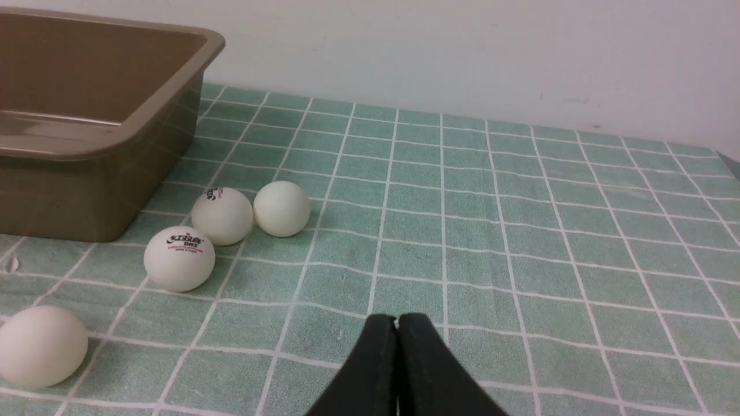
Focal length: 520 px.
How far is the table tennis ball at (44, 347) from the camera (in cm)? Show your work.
Real span ≈ 4.1 cm
Edge pixels: (44, 305), (44, 387)
Span in pixels = 387 - 305 = 82 px
Distance from the camera = focal length · real span / span in pixels = 520 · 4.1 / 82 = 26.0 cm
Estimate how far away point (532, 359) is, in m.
0.316
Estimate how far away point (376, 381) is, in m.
0.086
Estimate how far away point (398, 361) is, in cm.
9.8
